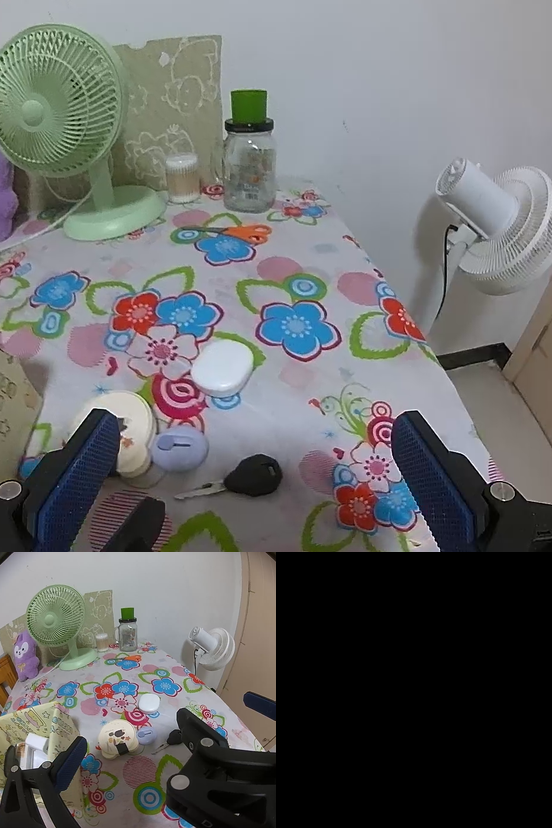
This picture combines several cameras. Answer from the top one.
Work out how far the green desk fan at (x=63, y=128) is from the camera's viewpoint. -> about 360 mm
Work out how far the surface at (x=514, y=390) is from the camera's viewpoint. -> about 1157 mm
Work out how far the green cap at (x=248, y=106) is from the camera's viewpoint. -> about 478 mm
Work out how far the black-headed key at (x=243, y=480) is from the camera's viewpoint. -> about 217 mm
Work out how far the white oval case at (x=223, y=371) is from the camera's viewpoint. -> about 282 mm
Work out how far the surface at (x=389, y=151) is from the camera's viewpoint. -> about 703 mm
